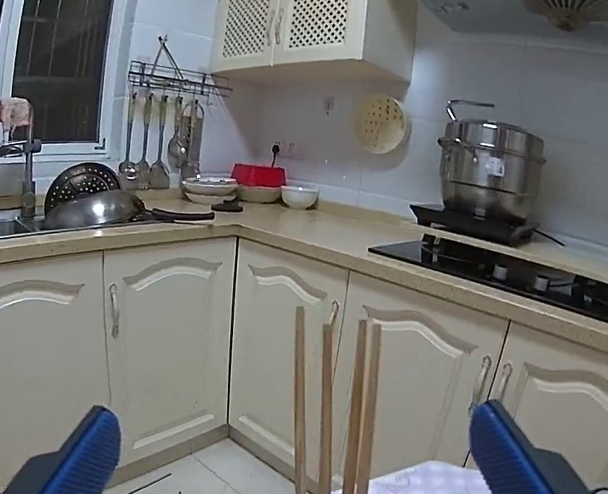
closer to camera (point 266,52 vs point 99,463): point 99,463
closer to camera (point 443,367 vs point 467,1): point 443,367
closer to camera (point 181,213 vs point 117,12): point 181,213
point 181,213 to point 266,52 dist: 728mm
